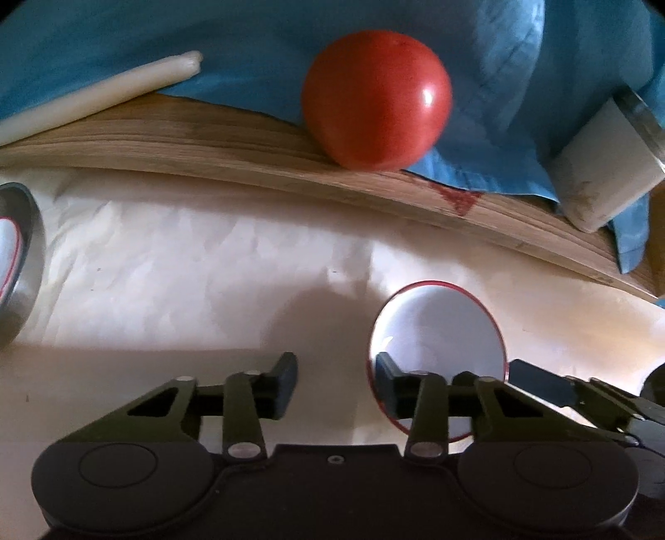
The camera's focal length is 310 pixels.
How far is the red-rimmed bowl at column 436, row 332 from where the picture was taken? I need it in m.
0.169m
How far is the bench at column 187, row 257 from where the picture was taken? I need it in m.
0.177m
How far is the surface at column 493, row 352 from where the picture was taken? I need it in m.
0.161m
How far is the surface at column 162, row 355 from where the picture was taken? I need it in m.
0.156m
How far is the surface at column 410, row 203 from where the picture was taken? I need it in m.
0.151m
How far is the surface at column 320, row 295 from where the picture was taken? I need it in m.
0.184m
